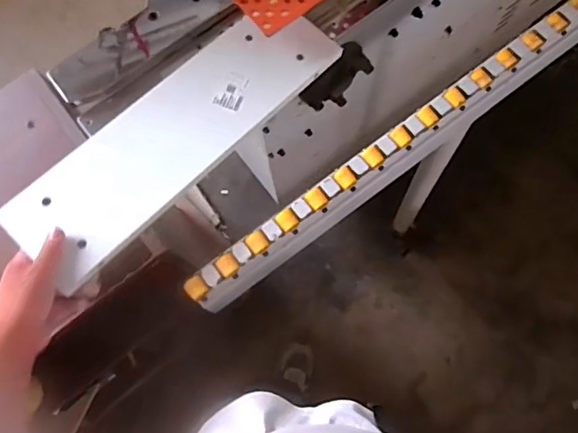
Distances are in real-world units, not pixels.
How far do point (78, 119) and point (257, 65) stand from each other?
274 millimetres

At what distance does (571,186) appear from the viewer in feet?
5.045

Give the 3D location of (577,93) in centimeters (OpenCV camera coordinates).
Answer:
(84.1, -35.9, 149.5)

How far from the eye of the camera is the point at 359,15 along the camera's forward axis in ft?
2.548

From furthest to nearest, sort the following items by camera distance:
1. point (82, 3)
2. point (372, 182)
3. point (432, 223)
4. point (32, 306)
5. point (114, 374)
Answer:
1. point (82, 3)
2. point (432, 223)
3. point (114, 374)
4. point (372, 182)
5. point (32, 306)

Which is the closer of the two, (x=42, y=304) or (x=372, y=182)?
(x=42, y=304)

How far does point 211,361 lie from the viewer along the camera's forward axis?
1.536m

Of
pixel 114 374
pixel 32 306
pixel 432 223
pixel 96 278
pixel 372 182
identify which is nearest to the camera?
pixel 32 306

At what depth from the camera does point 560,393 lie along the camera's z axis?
4.925ft

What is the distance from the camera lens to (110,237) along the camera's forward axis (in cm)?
63.8

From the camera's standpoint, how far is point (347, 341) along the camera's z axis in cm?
153.1

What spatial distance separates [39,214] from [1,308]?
12.6 centimetres

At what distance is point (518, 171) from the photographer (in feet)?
5.007

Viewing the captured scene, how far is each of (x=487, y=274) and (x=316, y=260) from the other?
0.509 meters

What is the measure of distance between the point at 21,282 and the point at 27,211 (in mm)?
101

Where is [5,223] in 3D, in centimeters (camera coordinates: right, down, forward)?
(-34.8, 0.9, 63.6)

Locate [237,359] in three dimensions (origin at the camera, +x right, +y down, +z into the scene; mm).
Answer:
(-153, 424, 1550)

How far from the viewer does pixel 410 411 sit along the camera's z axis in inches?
56.94

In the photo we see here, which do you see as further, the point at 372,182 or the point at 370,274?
the point at 370,274

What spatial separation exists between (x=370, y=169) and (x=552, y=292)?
3.676 feet

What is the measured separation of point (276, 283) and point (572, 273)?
88.2cm

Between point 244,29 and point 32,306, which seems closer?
point 32,306

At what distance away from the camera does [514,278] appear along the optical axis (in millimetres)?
1543
